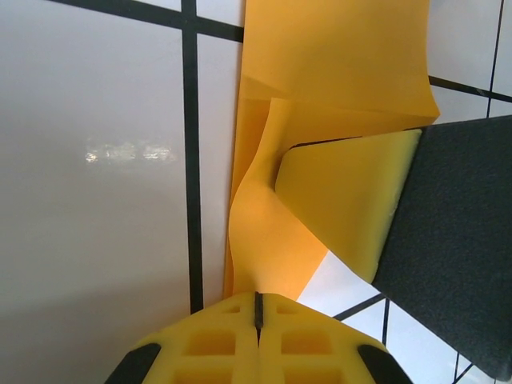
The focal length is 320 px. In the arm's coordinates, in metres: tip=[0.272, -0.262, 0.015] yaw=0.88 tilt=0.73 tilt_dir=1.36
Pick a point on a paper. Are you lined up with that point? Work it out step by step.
Paper: pixel (320, 72)
Going straight down, the gripper lands at: (246, 300)
Error right in the picture ≈ 0.029 m
Error up in the picture ≈ 0.072 m
Picture right, in the arm's axes = (cos(yaw), sin(yaw)) = (cos(0.88), sin(0.88)) = (0.637, 0.771)
Picture up, in the arm's axes = (-sin(yaw), cos(yaw)) = (-0.771, 0.637)
Move = error right × picture right + error up × picture up = 0.029 × (0.637, 0.771) + 0.072 × (-0.771, 0.637) = (-0.037, 0.068) m
Target = tip + move = (0.272, -0.262) + (-0.037, 0.068) = (0.235, -0.194) m
Distance to move = √((-0.037)² + 0.068²) = 0.077 m
Lined up (within 0.02 m)? 0.077 ≥ 0.02, so no
